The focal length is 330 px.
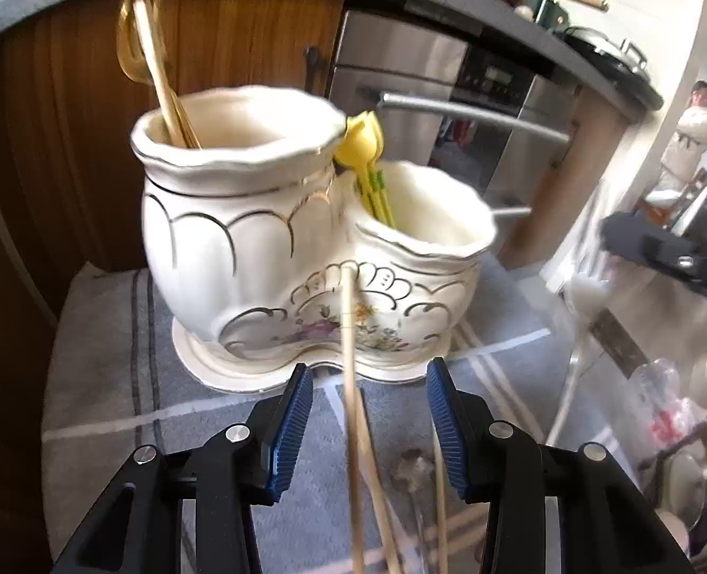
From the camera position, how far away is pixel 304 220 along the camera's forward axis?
0.114m

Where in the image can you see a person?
[689, 142]

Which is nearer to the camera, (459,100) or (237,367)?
(237,367)

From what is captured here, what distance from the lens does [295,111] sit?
0.131m

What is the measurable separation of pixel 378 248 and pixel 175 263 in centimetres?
8.1

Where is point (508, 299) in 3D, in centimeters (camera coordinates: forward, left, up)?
(29.4, -15.1, -1.2)

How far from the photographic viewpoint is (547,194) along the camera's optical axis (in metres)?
0.774

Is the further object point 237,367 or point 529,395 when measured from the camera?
point 529,395

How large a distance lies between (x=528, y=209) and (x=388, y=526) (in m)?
0.763

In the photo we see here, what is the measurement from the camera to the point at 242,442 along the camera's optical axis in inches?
2.93

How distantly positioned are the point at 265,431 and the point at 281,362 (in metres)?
0.100

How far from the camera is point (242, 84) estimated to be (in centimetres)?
30.4

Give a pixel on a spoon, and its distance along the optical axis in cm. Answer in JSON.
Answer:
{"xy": [415, 469], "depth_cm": 17.1}

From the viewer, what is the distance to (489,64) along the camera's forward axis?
1.320 ft

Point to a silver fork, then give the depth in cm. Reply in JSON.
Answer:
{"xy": [584, 311], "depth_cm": 11.2}

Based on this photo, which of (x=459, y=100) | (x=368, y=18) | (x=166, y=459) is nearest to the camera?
(x=166, y=459)

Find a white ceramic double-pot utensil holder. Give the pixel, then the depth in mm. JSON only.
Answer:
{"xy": [267, 258], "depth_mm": 111}

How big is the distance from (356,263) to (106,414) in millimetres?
185

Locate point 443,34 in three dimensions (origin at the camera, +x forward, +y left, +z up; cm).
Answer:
(34.1, -12.0, 35.6)

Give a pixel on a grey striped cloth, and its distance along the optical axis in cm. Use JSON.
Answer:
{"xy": [108, 363], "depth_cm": 17.6}

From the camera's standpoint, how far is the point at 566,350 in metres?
0.261

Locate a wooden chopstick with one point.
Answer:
(351, 389)

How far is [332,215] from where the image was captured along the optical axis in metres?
0.128
